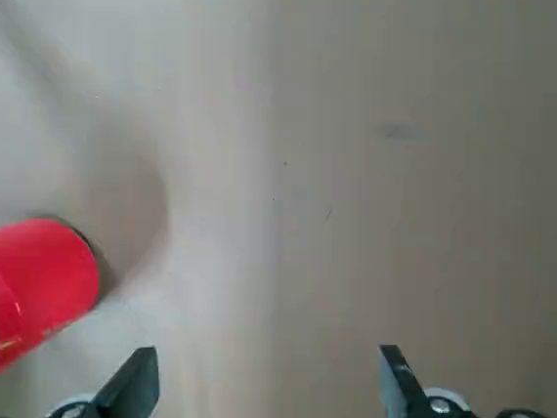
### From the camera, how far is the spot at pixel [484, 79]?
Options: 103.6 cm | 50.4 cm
50.4 cm

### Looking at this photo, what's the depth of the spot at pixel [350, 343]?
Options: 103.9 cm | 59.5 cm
59.5 cm

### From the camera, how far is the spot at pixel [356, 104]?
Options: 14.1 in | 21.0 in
21.0 in

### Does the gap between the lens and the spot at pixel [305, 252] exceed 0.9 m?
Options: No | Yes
No

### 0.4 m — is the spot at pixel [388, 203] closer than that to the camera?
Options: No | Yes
No

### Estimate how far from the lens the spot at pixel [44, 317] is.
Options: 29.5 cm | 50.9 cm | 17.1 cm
50.9 cm

